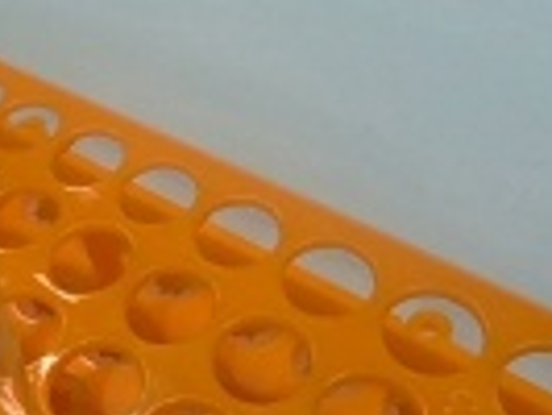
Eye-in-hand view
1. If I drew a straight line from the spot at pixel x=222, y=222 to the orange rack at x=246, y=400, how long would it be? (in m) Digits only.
0.046
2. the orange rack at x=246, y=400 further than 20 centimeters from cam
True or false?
False.
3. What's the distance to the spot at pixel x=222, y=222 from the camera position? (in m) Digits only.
0.202
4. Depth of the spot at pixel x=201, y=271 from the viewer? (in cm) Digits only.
18.7
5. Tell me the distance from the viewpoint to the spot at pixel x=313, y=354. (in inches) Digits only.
6.8
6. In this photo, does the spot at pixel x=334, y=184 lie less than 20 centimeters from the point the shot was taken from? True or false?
False.
